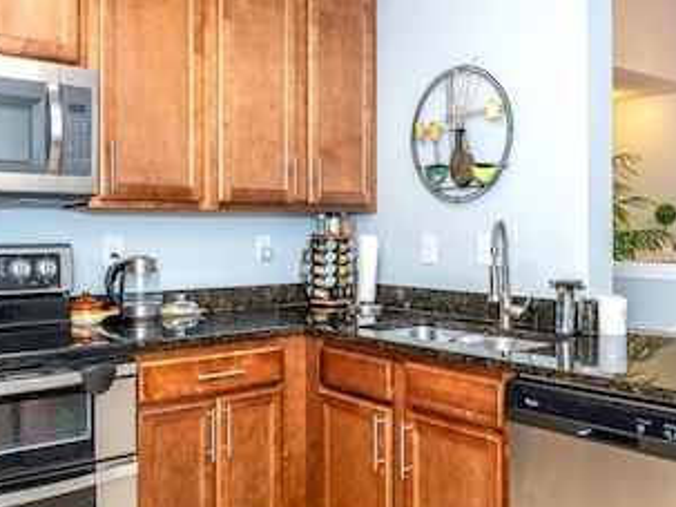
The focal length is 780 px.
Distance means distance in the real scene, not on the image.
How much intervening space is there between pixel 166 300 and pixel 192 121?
77cm

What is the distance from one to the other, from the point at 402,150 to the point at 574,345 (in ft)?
4.38

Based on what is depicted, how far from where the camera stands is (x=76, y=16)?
277cm

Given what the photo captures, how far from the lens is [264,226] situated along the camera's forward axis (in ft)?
12.0

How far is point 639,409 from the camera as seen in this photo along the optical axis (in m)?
1.79

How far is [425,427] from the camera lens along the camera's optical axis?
246 cm

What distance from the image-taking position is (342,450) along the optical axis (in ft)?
9.26

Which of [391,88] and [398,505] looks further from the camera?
[391,88]

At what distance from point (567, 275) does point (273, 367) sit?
1126 millimetres

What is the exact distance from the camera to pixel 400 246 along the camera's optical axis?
349 centimetres

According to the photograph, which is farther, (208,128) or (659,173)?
(659,173)

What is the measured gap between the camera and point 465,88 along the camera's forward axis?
3147 mm

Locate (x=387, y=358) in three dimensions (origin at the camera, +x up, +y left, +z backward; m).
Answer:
(-0.35, -0.17, -2.60)

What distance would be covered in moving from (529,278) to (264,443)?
3.81 feet

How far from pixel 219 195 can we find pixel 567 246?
1.36m

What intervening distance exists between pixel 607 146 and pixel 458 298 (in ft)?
2.82

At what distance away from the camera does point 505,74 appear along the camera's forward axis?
2.98 meters

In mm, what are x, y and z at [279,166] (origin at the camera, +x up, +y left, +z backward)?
(366, 239, -3295)

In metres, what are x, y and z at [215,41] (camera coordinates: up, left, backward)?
(0.84, 0.48, -3.12)

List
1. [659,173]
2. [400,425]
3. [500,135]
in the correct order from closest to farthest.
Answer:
[400,425] < [500,135] < [659,173]

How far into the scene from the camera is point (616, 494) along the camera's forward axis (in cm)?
185

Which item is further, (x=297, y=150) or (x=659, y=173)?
(x=659, y=173)

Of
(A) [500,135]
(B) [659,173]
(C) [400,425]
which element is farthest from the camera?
(B) [659,173]
